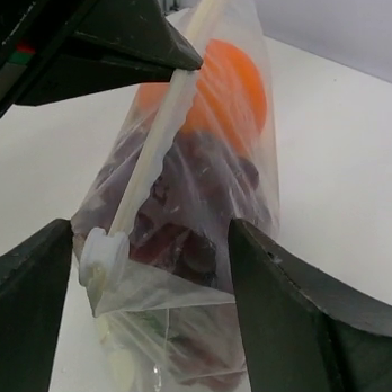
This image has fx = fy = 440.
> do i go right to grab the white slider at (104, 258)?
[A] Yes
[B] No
[B]
